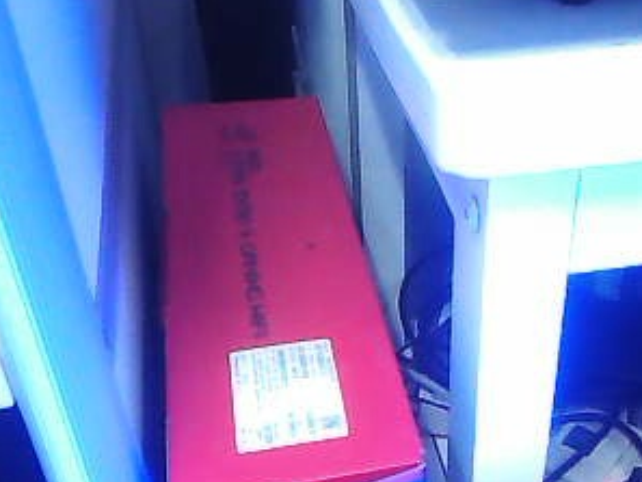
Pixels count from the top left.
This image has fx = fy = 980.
### Find which of the surface at x=563, y=215 and the surface at x=483, y=470 lies farther from the camera.
the surface at x=483, y=470

### Find which of the surface at x=76, y=381 and the surface at x=474, y=351 lies farther from the camera.
the surface at x=474, y=351

### Find which of the surface at x=266, y=327 and the surface at x=111, y=336 lies farther from the camera.
the surface at x=266, y=327

### What is the distance between the camera and the surface at x=245, y=273? No need to be exact. Write numbers in words.
five hundred thirty-eight millimetres

